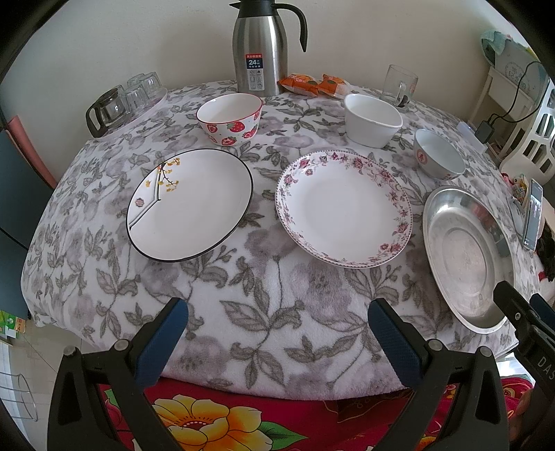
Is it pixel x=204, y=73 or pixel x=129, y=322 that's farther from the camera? Between pixel x=129, y=322 and pixel x=204, y=73, the one that lies farther from the camera is pixel x=204, y=73.
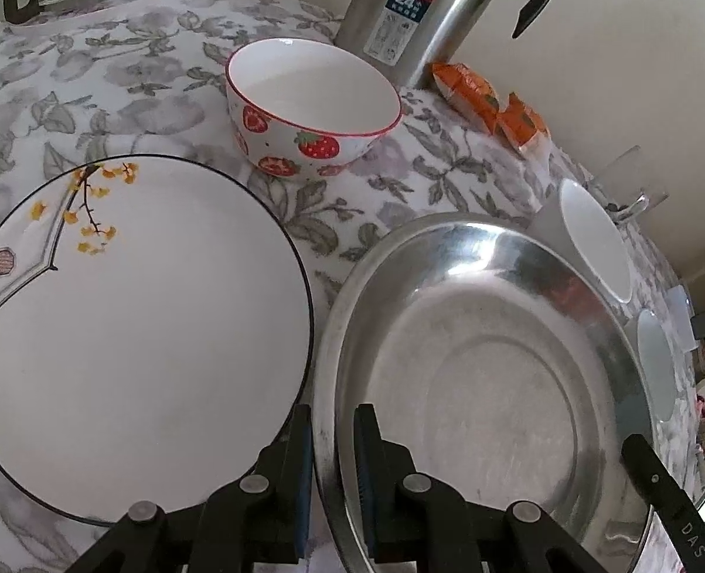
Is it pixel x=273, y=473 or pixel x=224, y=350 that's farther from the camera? Between pixel x=224, y=350 and pixel x=273, y=473, the one that lies farther from the camera is pixel x=224, y=350.
